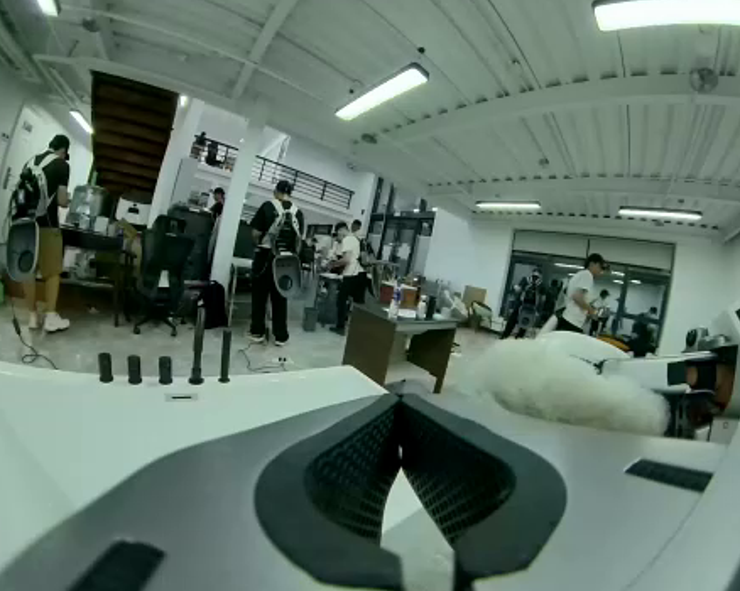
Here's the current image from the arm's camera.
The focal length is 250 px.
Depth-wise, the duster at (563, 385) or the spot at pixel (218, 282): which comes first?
duster at (563, 385)

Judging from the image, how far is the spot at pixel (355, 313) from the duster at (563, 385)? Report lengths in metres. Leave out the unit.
1.71

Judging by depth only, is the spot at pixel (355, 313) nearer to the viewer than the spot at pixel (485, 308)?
Yes

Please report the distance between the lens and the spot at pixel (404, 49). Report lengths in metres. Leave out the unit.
1.51

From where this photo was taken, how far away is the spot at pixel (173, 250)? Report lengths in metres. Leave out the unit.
2.05

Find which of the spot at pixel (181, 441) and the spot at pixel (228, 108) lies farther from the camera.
spot at pixel (228, 108)

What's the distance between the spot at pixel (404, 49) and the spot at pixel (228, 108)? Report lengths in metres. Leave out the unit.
2.16

